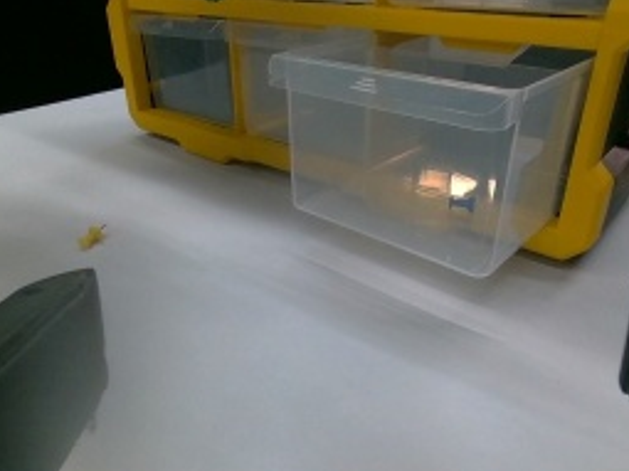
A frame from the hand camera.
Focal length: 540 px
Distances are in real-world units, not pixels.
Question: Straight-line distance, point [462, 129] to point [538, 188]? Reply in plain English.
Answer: The real-world distance between point [462, 129] and point [538, 188] is approximately 2.2 in.

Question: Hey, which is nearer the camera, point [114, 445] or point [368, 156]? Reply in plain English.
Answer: Of point [114, 445] and point [368, 156], the shallower in depth is point [114, 445].

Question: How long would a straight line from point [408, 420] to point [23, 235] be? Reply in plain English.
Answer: The distance separating point [408, 420] and point [23, 235] is roughly 10.0 in.

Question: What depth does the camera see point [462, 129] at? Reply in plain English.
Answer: The distance from the camera to point [462, 129] is 8.4 in.

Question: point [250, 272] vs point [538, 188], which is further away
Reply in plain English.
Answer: Ranking point [250, 272] and point [538, 188] by depth, the farther comes out as point [250, 272].

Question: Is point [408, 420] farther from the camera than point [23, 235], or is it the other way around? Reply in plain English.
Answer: Measured from the camera, the farther of point [408, 420] and point [23, 235] is point [23, 235].

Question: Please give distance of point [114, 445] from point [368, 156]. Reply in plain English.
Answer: The distance of point [114, 445] from point [368, 156] is about 6.1 in.

